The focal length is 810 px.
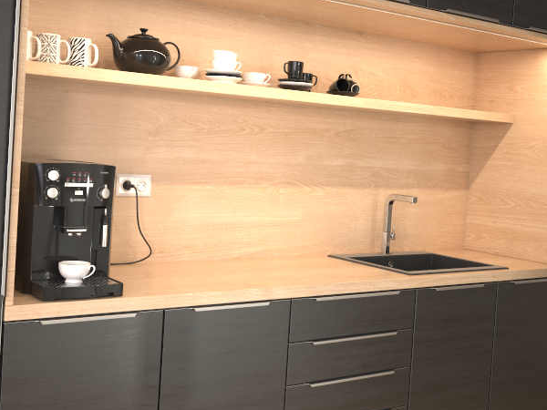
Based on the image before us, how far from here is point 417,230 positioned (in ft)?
13.2

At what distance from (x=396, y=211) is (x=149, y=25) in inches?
61.3

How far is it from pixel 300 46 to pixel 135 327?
1559 mm

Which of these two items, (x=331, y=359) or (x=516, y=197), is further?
(x=516, y=197)

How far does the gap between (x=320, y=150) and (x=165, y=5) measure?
0.98 meters

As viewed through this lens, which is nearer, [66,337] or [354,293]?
[66,337]

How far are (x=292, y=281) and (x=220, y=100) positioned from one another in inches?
32.6

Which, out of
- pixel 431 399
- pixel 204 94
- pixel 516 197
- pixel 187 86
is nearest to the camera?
pixel 187 86

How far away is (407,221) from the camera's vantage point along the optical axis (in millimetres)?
3984

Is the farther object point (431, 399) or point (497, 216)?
point (497, 216)

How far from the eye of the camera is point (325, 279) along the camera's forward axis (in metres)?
3.02

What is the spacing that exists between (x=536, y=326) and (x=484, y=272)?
1.54 ft

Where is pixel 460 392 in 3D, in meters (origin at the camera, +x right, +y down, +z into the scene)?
(0.78, 0.78, 3.42)

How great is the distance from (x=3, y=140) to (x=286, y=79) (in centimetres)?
135

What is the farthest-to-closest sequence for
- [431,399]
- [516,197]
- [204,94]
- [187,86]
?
[516,197] → [431,399] → [204,94] → [187,86]

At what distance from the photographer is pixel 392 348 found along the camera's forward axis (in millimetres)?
3153

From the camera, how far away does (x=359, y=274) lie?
10.4 ft

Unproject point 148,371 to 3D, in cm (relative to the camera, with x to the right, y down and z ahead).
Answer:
(-39, 51, 252)

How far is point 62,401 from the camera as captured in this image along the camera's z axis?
2366 mm

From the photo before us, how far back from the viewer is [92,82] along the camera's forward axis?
9.13 ft

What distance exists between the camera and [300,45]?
3486mm

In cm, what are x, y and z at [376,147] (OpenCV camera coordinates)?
(48, -27, 381)

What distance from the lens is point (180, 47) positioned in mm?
3141
